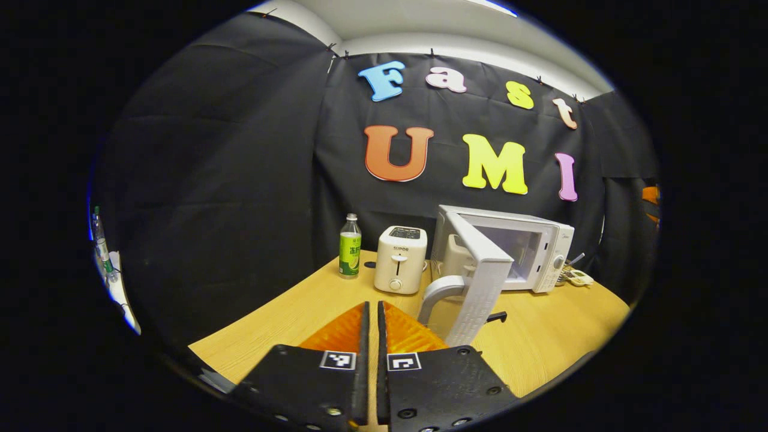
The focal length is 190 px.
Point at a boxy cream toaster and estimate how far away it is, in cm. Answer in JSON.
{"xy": [401, 252], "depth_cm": 43.7}
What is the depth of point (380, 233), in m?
0.831
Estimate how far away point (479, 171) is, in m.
0.743
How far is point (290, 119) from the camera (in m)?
0.629
